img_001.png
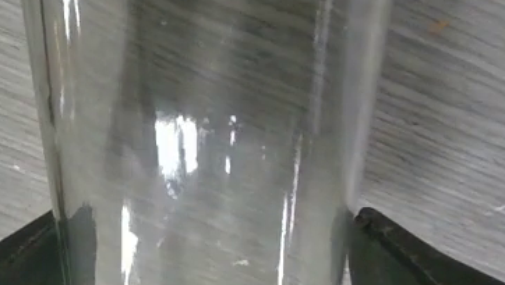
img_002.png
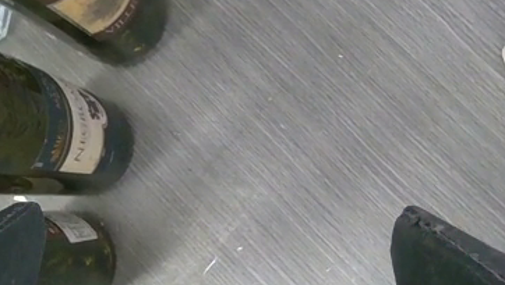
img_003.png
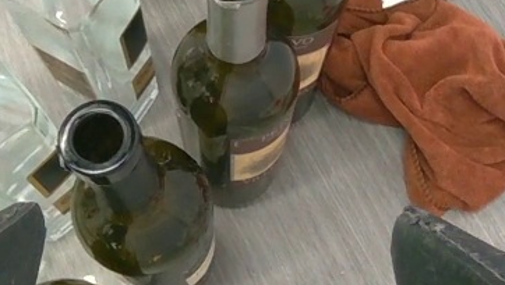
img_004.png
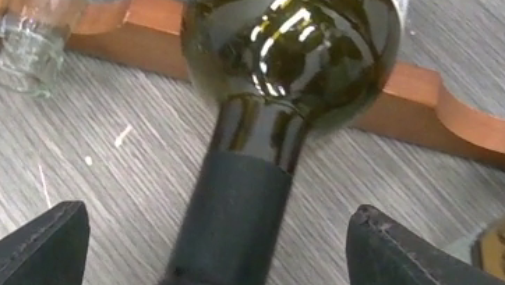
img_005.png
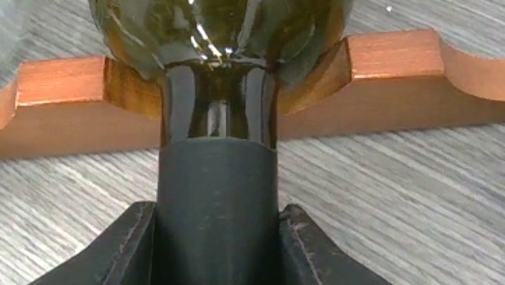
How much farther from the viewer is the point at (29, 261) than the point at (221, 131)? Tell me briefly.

Estimated 6.0 cm.

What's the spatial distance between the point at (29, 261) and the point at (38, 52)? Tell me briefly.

approx 8.2 cm

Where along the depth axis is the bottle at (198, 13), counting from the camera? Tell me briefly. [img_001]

It's roughly 12.9 cm from the lens.

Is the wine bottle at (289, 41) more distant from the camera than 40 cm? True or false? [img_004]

False.

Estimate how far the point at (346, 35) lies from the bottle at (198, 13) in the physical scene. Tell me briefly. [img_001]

Close to 3.3 cm.

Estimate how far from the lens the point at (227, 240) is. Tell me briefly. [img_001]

The depth is 16.2 cm.

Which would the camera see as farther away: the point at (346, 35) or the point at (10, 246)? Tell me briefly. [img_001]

The point at (346, 35) is further.

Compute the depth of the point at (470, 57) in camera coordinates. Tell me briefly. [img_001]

It's about 13.8 cm away.

